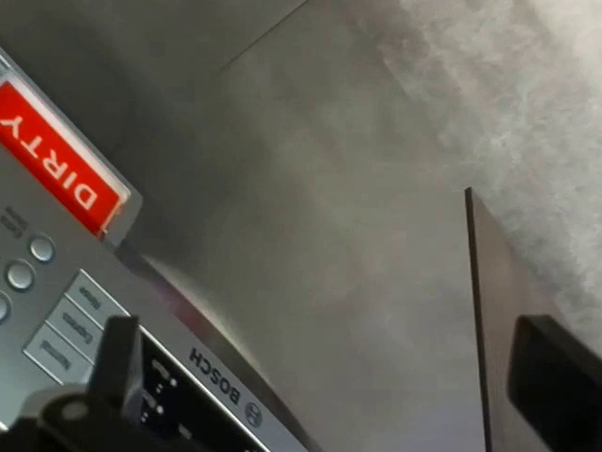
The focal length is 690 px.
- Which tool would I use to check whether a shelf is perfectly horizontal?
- A spirit level
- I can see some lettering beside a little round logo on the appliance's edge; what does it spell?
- The lettering beside the round logo spells BOSCH.
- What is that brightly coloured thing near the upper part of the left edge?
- It is a red sign with the word DIRTY in white letters.
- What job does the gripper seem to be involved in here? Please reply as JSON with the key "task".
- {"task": "approaching or using a dishwasher"}
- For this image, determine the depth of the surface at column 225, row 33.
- 87.5cm.
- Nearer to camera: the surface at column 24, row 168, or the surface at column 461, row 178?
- The surface at column 24, row 168.
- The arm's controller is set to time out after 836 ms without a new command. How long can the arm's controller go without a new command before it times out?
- 836 ms
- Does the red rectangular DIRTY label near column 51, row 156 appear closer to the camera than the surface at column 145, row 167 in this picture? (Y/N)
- Y.
